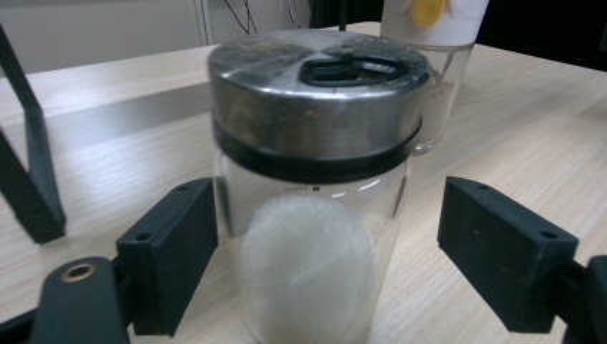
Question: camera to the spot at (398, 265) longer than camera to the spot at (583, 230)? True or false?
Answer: False.

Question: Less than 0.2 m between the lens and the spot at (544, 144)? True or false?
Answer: False.

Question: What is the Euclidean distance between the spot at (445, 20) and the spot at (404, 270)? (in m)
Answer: Approximately 0.202 m.

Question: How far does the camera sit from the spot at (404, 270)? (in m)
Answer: Approximately 0.196 m.

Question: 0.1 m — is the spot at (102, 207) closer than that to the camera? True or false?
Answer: False.

